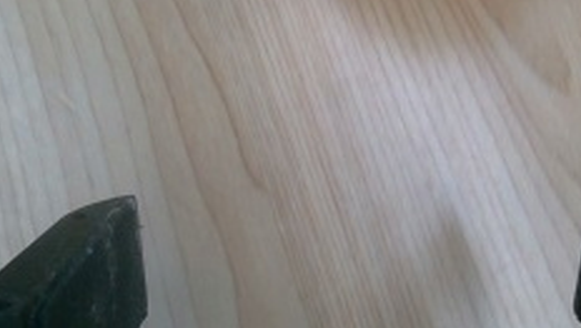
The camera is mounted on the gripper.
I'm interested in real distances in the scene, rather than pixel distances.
Euclidean the point at [179, 138]–the point at [78, 176]: 3.3 centimeters
the point at [489, 296] → the point at [33, 189] length: 14.0 centimeters
d(the point at [321, 103], the point at [161, 68]): 5.0 centimeters
the point at [179, 138] distance from lens: 16.7 centimeters
camera-to-point at [78, 176] distance: 16.8 centimeters
